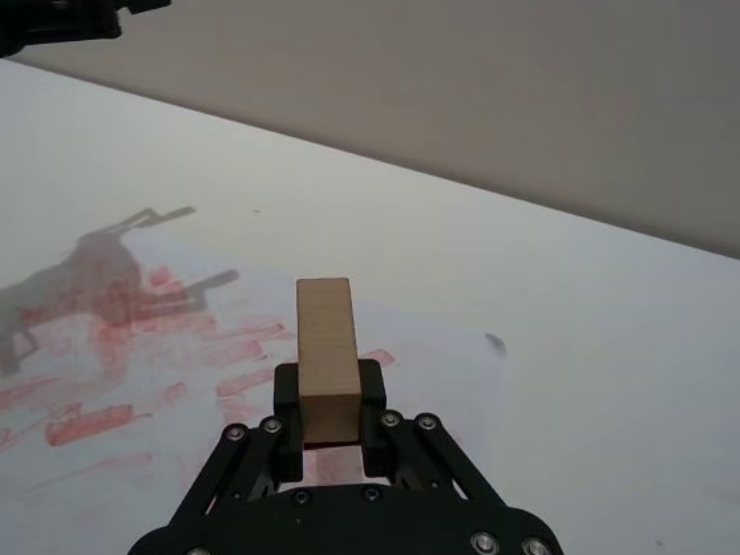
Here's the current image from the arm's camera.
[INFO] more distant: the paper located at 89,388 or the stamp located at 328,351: the paper
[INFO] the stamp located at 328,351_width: 1.8 cm
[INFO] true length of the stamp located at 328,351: 5.2 cm
